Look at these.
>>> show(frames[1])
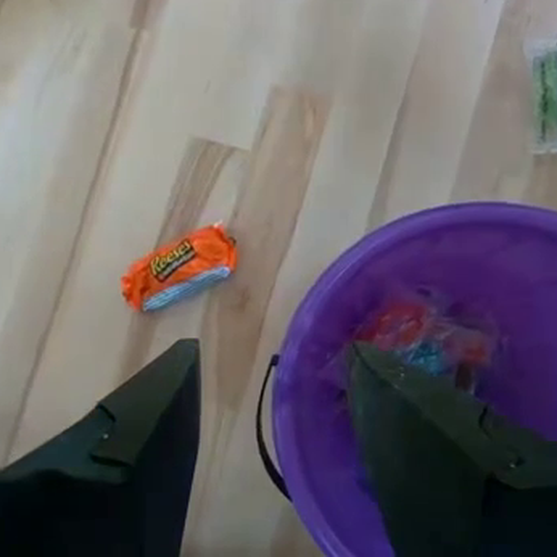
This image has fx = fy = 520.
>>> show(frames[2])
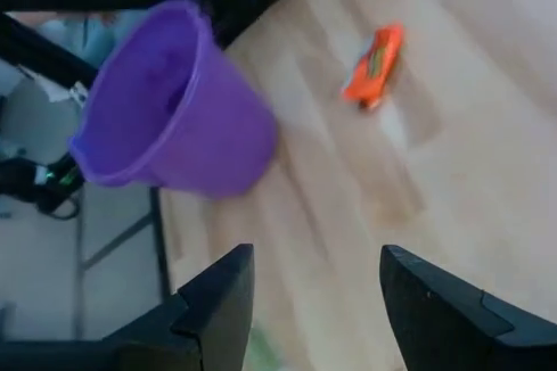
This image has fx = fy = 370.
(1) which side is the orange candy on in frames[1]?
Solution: left
